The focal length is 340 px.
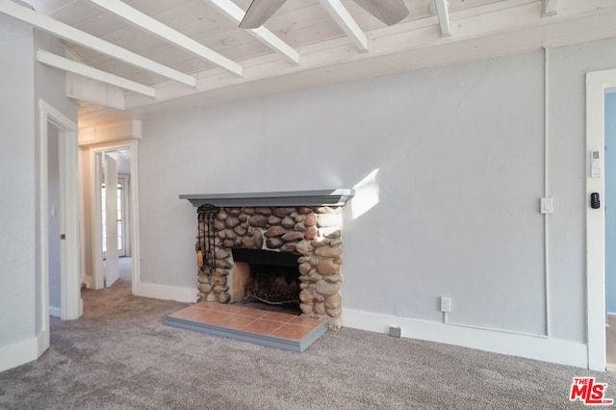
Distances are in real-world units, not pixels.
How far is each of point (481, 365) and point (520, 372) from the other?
232mm

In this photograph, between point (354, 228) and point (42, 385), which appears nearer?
point (42, 385)

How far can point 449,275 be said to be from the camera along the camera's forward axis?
2.76 m

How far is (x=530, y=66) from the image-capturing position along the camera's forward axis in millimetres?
2516

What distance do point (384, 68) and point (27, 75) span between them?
283 cm

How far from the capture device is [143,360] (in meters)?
2.49

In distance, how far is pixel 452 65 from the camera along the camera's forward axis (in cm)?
275

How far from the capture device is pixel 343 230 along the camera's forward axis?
3.16 meters

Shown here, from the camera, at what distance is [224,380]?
220cm

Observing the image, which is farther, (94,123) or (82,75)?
(94,123)

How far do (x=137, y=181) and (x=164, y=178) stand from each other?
46cm

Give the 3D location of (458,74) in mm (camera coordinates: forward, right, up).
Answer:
(2730, 1227, 1062)

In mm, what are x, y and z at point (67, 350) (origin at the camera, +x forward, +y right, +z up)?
(2680, -1920, -1166)

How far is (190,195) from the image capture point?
11.8 ft

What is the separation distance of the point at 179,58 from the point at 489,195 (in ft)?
9.93

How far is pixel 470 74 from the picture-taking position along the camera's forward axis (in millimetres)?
2693

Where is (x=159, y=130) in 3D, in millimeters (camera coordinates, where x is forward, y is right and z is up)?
(4211, -1868, 937)

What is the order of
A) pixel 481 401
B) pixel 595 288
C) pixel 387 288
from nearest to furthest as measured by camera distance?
pixel 481 401 < pixel 595 288 < pixel 387 288

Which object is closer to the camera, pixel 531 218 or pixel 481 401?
pixel 481 401

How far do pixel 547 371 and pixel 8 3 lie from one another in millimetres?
4306

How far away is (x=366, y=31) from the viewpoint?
2621mm

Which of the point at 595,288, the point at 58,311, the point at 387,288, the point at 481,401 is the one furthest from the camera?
the point at 58,311

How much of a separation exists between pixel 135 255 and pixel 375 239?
3175 millimetres
